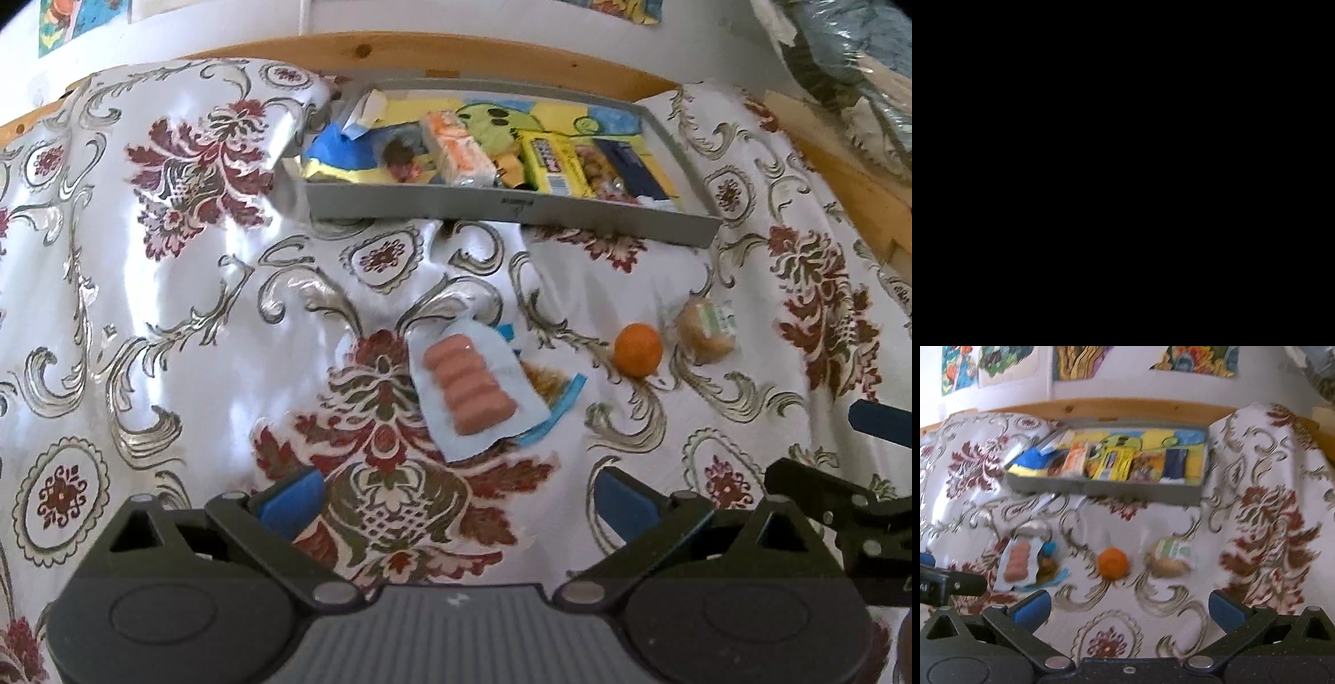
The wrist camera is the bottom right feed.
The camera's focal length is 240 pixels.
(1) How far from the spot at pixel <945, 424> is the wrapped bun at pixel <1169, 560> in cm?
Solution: 65.0
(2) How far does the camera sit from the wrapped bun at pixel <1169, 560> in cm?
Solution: 26.7
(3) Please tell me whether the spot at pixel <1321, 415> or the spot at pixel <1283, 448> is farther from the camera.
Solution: spot at pixel <1321, 415>
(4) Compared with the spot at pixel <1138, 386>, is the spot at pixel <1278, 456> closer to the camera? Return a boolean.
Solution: true
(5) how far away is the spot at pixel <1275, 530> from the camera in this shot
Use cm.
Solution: 20.5
